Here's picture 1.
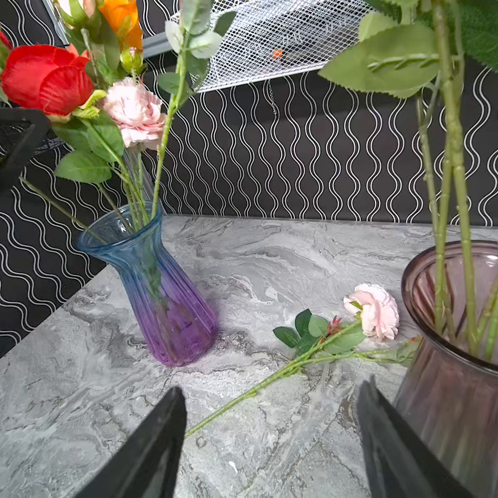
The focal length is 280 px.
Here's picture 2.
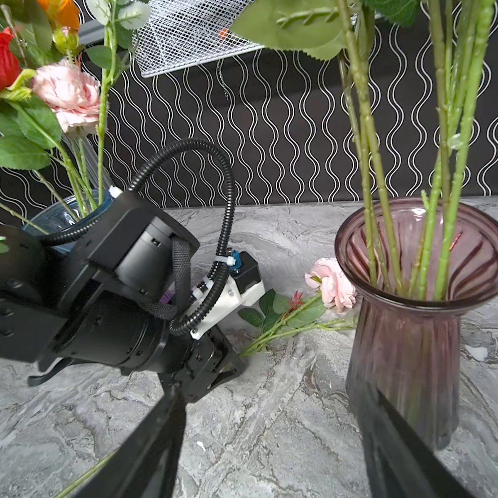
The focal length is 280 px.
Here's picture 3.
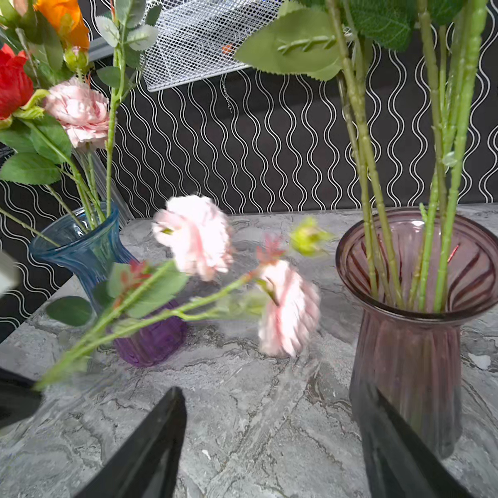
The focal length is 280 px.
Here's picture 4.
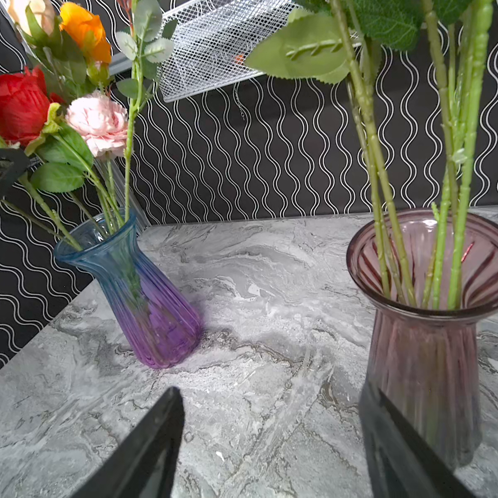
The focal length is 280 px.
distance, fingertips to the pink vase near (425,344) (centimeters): 13.0
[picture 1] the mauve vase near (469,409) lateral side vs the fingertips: right
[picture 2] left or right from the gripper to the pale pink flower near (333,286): right
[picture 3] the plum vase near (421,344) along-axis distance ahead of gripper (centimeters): 6.9
